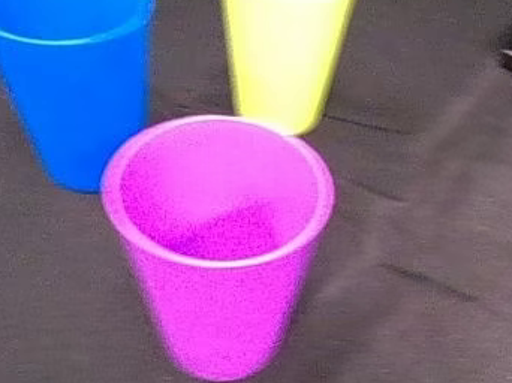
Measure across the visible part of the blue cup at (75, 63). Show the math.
Actual size ≈ 6.0 cm
Edge pixels: (11, 96), (149, 27)
Size in pixels = √((149 − 11)² + (96 − 27)²) = 154 px
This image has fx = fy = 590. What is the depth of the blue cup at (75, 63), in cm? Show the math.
Depth = focal length × actual size ÷ size in pixels = 590 × 6.0 ÷ 154 = 23.0 cm
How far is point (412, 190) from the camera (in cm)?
30.9
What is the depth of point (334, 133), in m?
0.328
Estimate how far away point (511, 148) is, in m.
0.345
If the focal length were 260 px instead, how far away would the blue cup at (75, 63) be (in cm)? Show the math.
Depth = focal length × actual size ÷ size in pixels = 260 × 6.0 ÷ 154 = 10.1 cm
